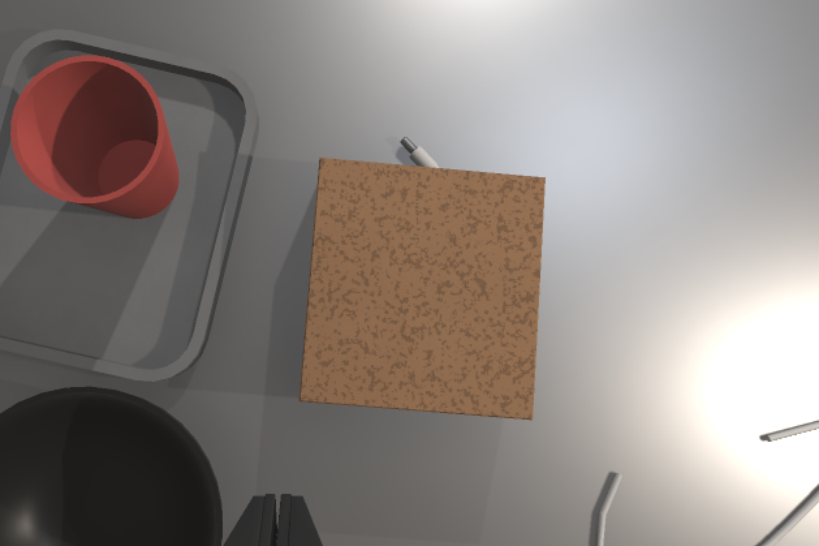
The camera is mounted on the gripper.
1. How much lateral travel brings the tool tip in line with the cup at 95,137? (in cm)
Just about 12.7 cm left.
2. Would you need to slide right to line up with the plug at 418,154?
yep
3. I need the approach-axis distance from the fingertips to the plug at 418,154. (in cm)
30.1 cm more.
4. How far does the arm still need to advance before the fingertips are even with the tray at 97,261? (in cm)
About 27.0 cm along the axis.
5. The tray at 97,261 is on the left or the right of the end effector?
left
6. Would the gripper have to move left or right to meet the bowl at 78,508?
Left for the bowl at 78,508.
